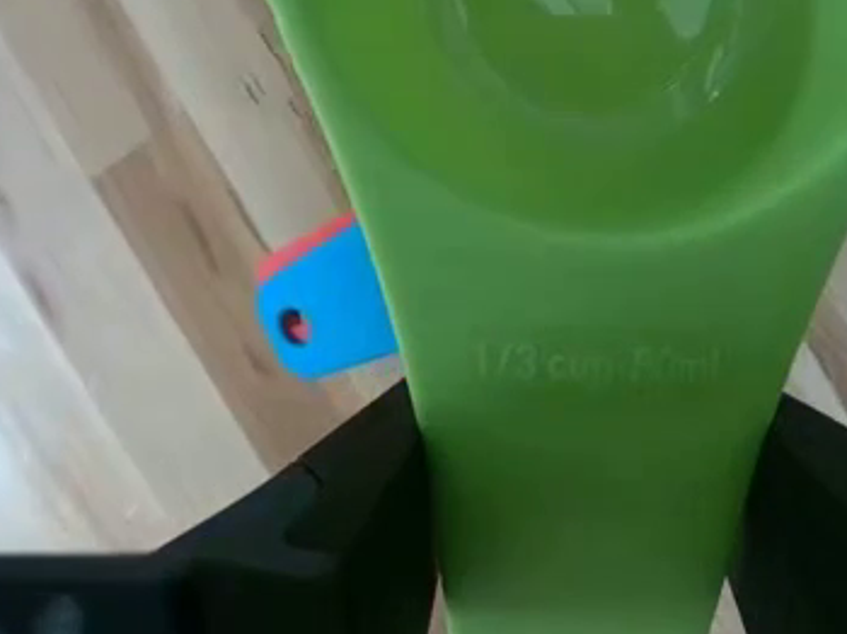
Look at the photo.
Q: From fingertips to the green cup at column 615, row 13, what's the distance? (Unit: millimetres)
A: about 52 millimetres
